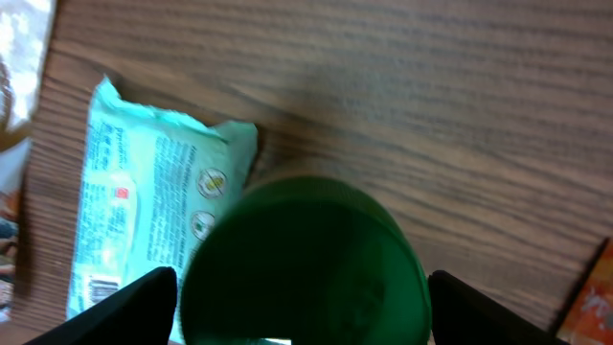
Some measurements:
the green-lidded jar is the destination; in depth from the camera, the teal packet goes closer
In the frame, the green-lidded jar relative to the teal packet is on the right.
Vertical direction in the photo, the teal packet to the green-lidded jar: down.
